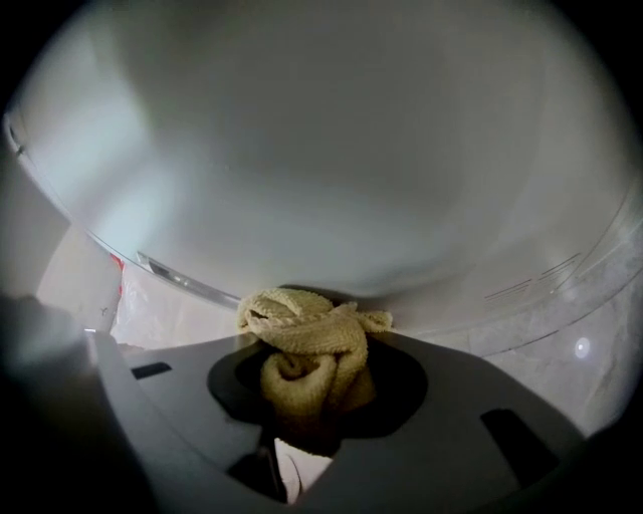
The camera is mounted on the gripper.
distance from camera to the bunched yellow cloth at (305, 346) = 73 mm
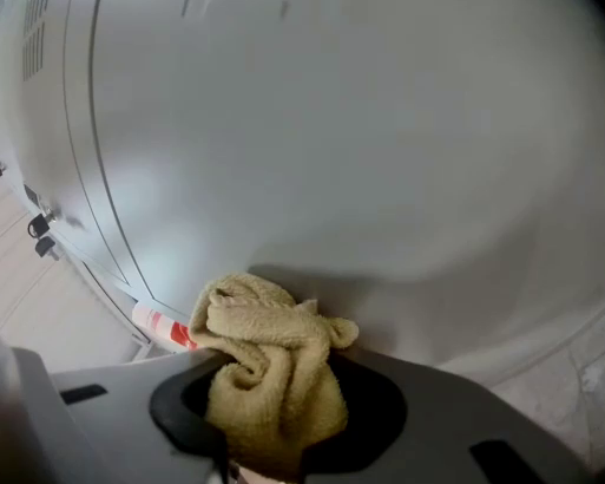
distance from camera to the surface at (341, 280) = 65 mm
